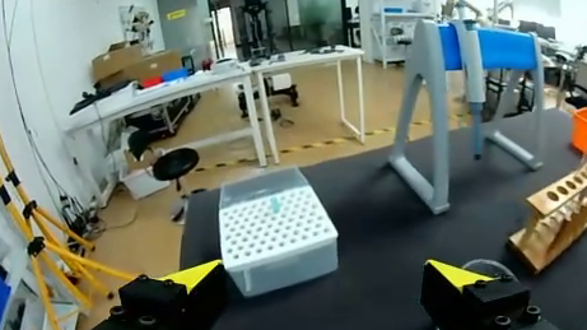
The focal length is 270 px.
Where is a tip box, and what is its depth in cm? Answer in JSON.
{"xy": [274, 231], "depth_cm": 30.1}
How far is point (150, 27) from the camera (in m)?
3.72
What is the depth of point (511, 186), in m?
0.41
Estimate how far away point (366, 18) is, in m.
4.43
